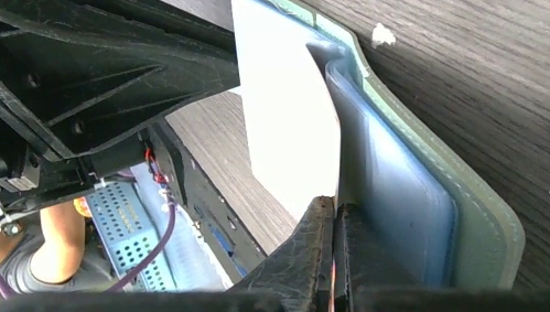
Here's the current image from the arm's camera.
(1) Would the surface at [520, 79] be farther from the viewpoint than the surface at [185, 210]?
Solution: No
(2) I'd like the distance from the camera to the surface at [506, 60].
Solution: I'd estimate 9 cm.
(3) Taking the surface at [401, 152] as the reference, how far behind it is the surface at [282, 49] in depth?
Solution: Approximately 6 cm.
